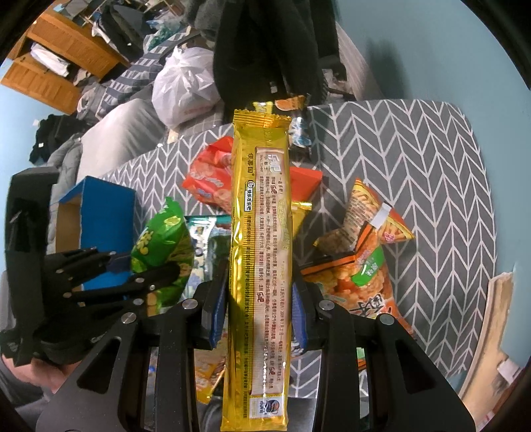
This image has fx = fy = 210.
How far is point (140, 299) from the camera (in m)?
0.115
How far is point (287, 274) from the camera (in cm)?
9.6
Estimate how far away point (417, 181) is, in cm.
18.2
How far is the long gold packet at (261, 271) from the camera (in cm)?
10.0
